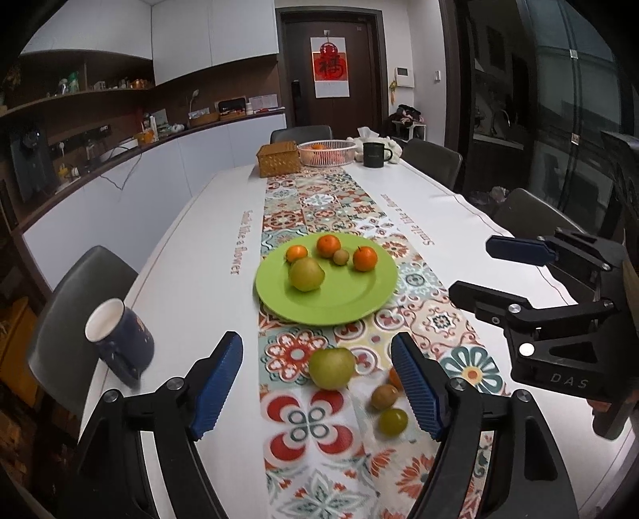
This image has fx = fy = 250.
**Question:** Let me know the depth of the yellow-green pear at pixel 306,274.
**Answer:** approximately 33.9 cm

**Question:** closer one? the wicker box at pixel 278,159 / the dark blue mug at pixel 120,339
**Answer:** the dark blue mug

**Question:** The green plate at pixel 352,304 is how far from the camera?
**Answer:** approximately 32.8 cm

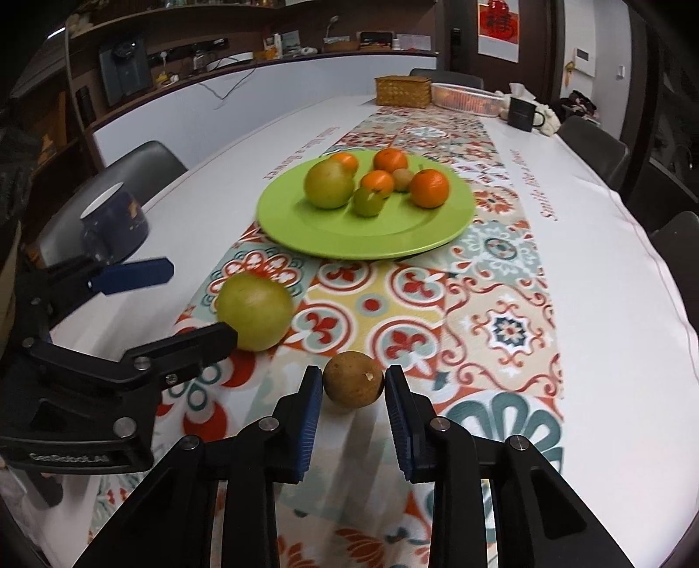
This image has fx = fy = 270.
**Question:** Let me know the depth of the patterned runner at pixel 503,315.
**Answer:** approximately 17.1 cm

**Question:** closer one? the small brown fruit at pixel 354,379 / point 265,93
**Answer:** the small brown fruit at pixel 354,379

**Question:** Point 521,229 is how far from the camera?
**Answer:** approximately 23.5 cm

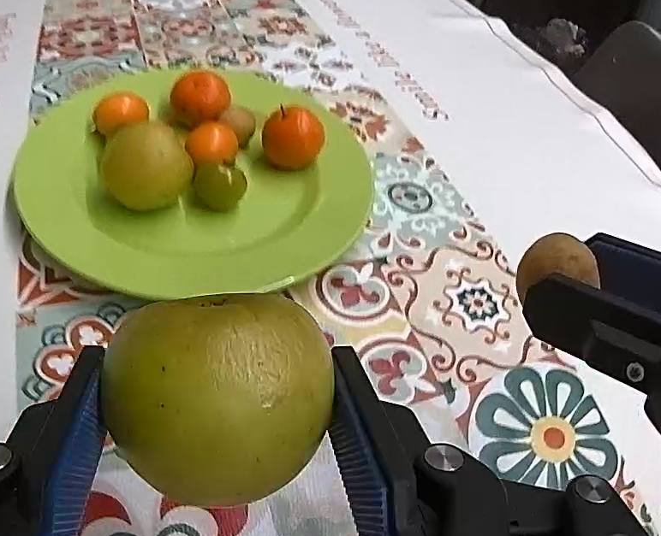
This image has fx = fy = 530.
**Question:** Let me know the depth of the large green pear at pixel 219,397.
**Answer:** approximately 8.4 cm

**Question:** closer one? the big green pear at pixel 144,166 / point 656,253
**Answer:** point 656,253

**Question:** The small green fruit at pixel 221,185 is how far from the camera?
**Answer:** approximately 28.5 cm

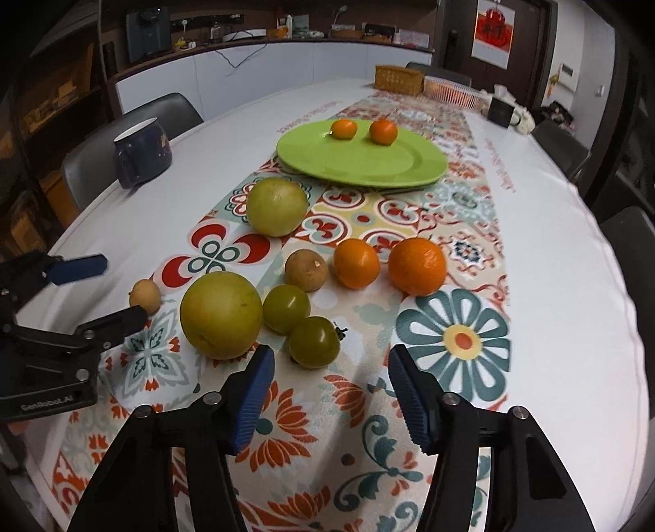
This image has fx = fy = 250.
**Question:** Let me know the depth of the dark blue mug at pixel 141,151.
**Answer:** approximately 24.3 cm

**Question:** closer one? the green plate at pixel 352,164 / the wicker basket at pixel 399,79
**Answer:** the green plate

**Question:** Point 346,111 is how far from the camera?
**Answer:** approximately 45.6 cm

